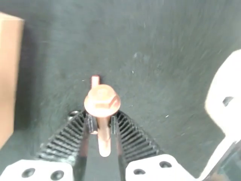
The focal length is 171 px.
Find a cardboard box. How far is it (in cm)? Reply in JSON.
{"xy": [8, 75], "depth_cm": 18.8}
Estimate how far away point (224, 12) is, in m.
0.181
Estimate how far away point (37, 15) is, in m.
0.188
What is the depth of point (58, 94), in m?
0.218
